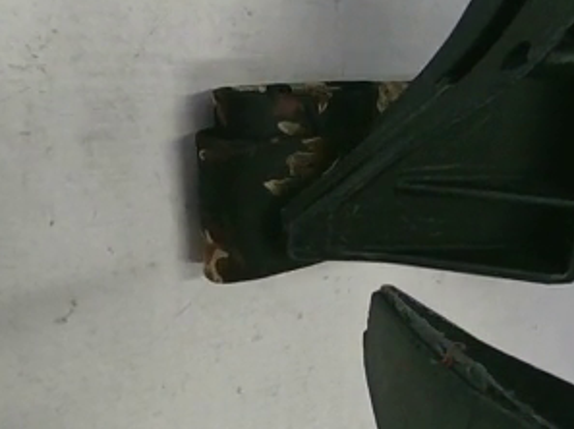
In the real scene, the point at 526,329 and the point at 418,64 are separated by 187 mm, point to point.
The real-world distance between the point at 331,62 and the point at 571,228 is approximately 118 mm.
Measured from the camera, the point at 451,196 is 225 mm away.
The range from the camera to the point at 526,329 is 454 mm.
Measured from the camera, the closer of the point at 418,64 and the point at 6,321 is the point at 6,321.
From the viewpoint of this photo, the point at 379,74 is 325 mm away.
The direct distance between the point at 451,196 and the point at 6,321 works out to 130 mm.
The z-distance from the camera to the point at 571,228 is 222 mm.
